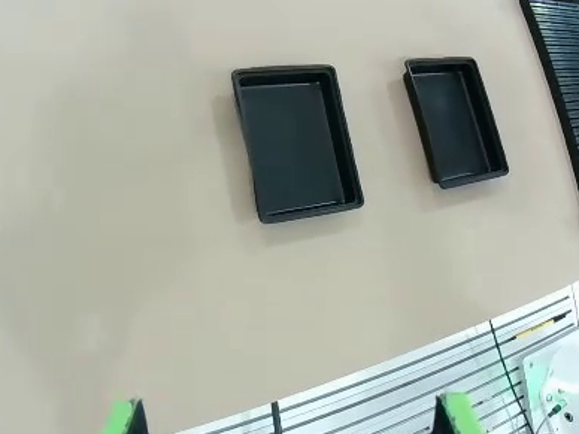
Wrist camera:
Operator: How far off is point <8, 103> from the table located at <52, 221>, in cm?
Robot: 15 cm
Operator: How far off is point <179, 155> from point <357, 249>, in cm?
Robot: 25 cm
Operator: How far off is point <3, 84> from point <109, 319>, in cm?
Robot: 30 cm
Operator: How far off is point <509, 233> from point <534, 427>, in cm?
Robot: 41 cm
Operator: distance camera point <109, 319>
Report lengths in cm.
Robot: 56 cm
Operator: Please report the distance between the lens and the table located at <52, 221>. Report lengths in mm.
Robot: 553 mm
